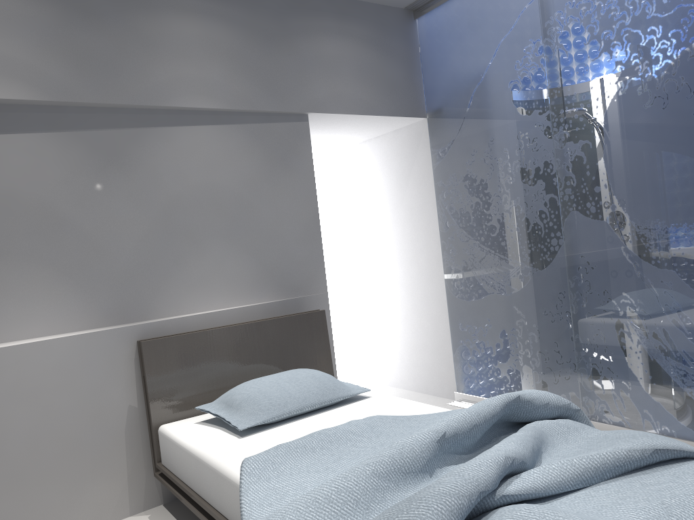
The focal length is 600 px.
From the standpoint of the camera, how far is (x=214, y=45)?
331 centimetres

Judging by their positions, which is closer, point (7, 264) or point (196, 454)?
point (196, 454)

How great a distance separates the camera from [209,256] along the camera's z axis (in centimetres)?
329

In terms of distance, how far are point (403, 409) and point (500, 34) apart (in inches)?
90.3

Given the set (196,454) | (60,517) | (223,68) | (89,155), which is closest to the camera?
(196,454)

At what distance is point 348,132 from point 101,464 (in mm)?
2733

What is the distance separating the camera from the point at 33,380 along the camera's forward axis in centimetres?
263

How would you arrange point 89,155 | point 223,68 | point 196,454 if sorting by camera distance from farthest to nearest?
point 223,68 → point 89,155 → point 196,454

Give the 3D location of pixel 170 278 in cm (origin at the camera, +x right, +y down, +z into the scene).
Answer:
(-93, 10, 317)

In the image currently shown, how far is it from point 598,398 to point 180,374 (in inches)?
86.3

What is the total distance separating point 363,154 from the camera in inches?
192

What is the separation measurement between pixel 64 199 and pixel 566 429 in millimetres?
2441

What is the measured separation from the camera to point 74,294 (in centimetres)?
291

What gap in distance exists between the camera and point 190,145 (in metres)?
3.26

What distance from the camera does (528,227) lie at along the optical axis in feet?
11.6

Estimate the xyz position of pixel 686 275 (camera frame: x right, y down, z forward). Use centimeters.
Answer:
(157, 7, 277)

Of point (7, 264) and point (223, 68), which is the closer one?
point (7, 264)

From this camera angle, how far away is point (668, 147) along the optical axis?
2.78m

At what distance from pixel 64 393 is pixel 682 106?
10.1 feet

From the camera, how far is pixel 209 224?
3300mm

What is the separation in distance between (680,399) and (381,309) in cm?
242

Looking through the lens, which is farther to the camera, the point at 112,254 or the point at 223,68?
the point at 223,68

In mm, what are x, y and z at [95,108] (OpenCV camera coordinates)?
(-1256, -757, 3005)
